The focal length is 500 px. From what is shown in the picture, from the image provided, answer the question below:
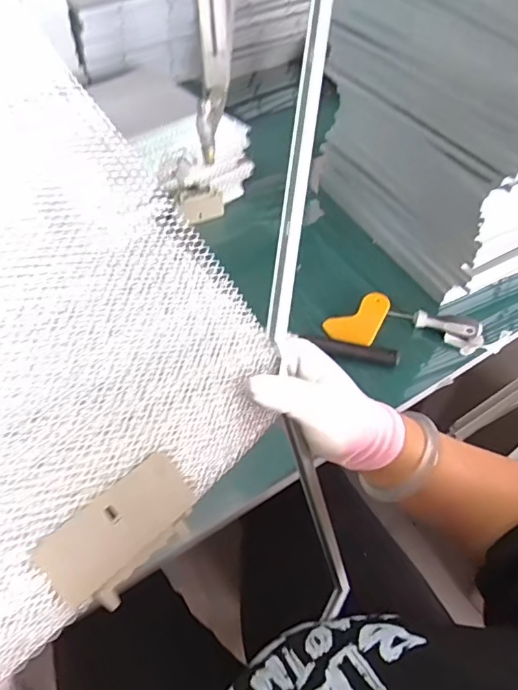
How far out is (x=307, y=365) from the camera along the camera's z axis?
0.339 m

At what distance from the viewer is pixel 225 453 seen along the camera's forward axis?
31.9 cm

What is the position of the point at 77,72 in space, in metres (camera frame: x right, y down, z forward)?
(-0.366, -0.551, 1.007)

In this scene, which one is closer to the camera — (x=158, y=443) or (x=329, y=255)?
(x=158, y=443)

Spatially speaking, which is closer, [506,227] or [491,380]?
[506,227]

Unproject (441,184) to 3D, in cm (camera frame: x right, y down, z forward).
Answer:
(22.4, -19.8, 61.6)

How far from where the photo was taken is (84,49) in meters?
0.983

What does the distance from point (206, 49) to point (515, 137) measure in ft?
1.010

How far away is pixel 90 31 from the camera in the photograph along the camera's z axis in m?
0.964

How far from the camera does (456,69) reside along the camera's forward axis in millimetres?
529

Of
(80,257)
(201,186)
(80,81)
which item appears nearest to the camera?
(80,257)

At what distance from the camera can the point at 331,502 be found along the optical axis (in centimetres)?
63.1

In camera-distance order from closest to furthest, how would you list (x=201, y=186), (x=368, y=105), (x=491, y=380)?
1. (x=368, y=105)
2. (x=201, y=186)
3. (x=491, y=380)

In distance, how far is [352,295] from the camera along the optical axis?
3.047 ft

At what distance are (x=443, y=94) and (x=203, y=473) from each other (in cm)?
49.5

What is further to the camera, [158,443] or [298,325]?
[298,325]

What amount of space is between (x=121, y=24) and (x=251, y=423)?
0.996 m

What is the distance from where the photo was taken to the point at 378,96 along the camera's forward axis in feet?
2.153

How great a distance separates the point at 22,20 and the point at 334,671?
1088 mm

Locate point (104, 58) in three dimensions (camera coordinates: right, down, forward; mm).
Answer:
(-316, -585, 1019)

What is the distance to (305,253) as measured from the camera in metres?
0.969

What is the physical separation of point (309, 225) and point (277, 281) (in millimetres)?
654

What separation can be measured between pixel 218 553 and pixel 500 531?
2.562 ft
